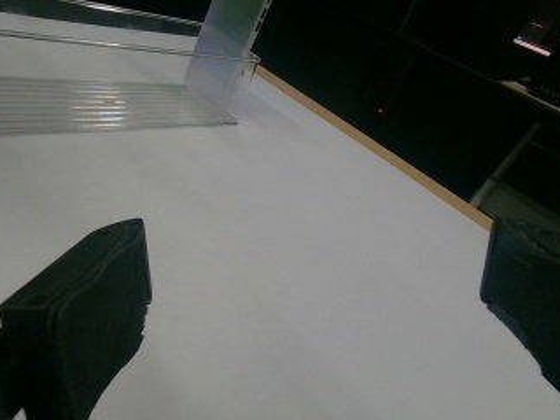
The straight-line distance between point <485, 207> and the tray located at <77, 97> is 65.5 inches.
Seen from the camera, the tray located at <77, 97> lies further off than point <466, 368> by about 4.0 inches.
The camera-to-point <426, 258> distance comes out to 13.3 inches.
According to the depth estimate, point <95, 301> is 2.5 inches from the camera.
